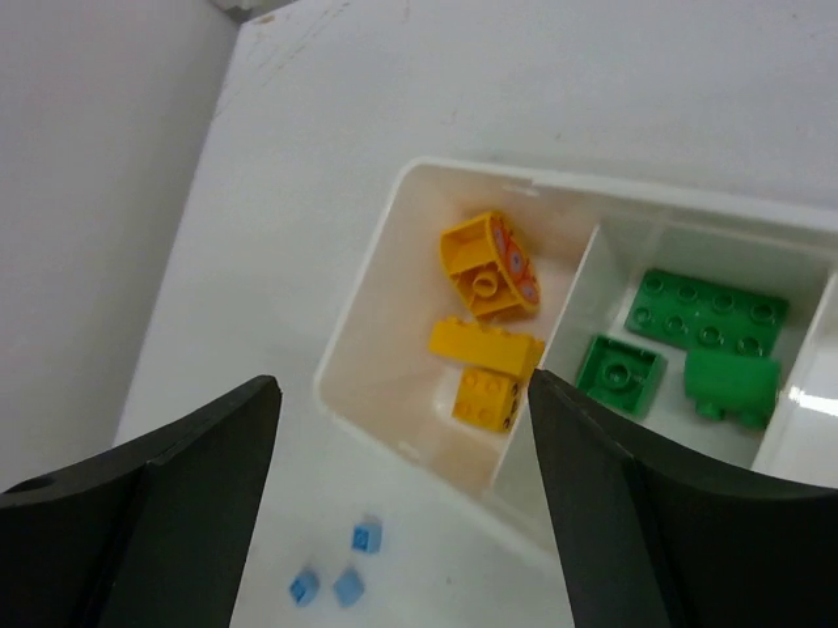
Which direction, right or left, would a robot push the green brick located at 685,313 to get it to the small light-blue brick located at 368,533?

left

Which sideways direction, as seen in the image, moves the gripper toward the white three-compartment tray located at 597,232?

right

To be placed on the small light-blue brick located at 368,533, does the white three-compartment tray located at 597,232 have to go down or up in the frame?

down

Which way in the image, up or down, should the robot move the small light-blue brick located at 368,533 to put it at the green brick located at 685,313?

up

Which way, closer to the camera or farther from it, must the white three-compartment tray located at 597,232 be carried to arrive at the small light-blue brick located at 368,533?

farther

